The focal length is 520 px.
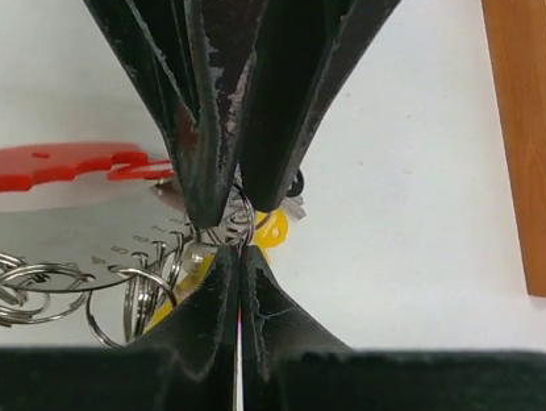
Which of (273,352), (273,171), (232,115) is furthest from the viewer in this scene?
(273,171)

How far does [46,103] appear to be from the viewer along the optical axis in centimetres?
21.5

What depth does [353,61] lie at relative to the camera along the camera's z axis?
11.8cm

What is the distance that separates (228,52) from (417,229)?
285 millimetres

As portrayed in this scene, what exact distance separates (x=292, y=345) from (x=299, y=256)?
0.22 meters

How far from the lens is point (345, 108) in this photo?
1.049 feet

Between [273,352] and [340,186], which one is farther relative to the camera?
[340,186]

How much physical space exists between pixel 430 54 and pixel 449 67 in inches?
0.86

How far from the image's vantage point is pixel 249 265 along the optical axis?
0.12 meters

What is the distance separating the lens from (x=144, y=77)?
0.14m

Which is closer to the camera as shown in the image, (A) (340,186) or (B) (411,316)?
(A) (340,186)

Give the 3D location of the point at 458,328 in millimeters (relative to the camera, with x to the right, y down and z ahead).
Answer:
(134, 89, 379)

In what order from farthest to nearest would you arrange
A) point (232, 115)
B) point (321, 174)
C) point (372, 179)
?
point (372, 179) → point (321, 174) → point (232, 115)

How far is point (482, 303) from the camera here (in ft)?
1.30

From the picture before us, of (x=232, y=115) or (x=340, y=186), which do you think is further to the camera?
(x=340, y=186)

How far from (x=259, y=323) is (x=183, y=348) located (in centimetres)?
1.6

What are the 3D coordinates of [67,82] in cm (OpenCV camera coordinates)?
(-9.1, -5.4, 22.1)

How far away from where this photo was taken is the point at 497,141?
0.42 m

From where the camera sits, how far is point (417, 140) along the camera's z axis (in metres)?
0.36

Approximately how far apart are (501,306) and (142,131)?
31.7 centimetres

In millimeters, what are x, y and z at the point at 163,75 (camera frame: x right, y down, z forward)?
(-29, -34, 133)

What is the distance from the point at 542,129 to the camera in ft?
1.30

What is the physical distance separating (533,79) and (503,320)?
18.7 cm
